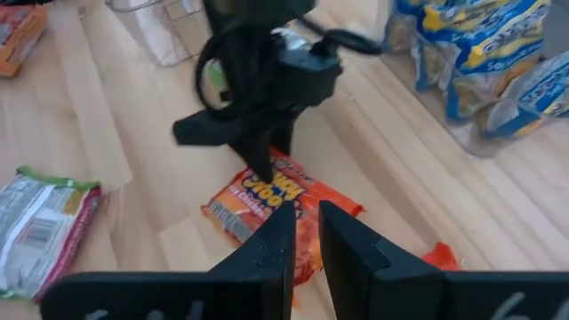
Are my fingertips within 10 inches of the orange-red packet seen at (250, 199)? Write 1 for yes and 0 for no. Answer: 1
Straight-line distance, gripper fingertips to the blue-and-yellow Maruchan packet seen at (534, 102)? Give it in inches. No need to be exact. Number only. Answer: 12
